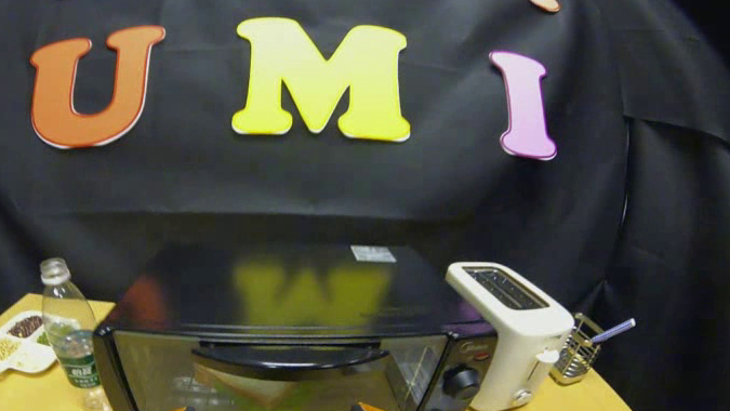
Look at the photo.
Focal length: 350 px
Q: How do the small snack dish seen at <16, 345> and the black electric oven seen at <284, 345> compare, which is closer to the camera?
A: the black electric oven
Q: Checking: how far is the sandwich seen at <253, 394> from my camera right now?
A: around 226 millimetres
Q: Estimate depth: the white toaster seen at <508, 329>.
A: around 351 millimetres
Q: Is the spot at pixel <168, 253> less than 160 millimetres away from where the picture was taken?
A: no
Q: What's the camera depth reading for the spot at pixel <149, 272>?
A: around 282 millimetres
